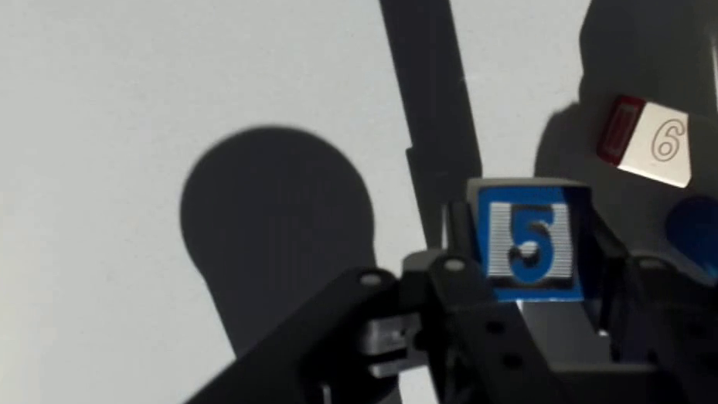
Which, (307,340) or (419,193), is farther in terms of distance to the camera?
(419,193)

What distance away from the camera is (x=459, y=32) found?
0.237m

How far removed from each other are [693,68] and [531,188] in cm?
14.9

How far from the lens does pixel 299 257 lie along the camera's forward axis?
0.886ft

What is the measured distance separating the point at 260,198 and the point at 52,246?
3.87 inches

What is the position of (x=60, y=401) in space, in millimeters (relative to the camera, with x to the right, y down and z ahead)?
(-146, 98, 299)

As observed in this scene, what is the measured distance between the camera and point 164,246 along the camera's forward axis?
27.3 centimetres

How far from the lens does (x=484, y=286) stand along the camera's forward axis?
0.383ft

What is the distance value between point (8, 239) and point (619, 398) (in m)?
0.275

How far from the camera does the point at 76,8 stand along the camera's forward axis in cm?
24.5

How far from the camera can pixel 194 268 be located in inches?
10.81

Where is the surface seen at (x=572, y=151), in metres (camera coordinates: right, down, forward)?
(0.097, -0.023, 0.248)

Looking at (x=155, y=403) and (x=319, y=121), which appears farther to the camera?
(x=155, y=403)

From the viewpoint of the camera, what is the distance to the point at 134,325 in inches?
11.21

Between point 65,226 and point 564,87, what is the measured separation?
233mm

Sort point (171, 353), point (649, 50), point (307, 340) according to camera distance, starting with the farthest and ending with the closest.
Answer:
1. point (171, 353)
2. point (649, 50)
3. point (307, 340)

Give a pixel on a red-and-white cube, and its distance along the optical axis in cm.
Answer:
(655, 143), 21.6 cm

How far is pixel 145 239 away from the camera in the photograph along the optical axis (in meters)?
0.272
